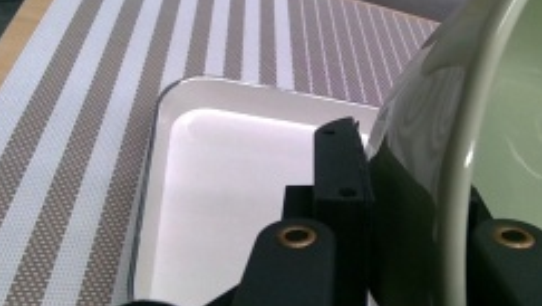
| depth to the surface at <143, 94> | 270 mm |
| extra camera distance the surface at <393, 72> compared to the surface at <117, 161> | 122 mm |
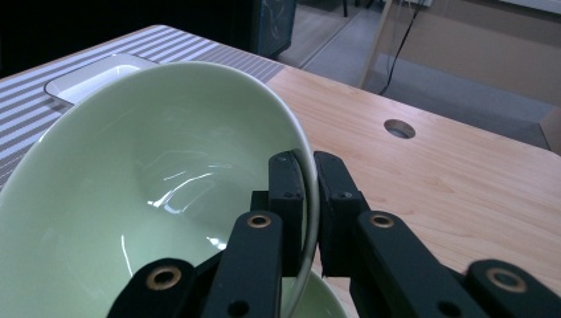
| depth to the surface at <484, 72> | 1371 mm |
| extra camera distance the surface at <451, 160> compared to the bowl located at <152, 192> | 239 mm |
